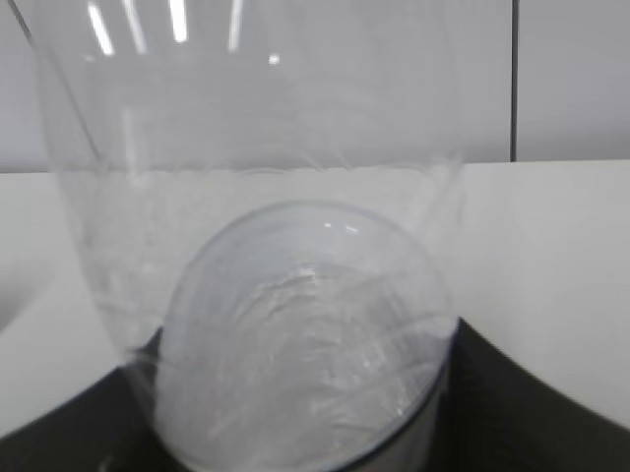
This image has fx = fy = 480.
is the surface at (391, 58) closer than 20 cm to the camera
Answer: No.
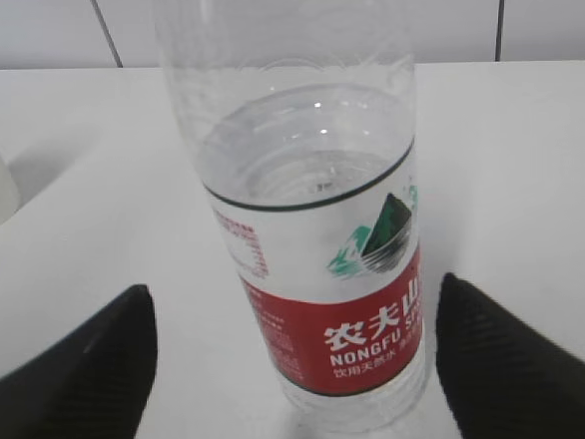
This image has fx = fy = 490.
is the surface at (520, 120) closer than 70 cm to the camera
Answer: Yes.
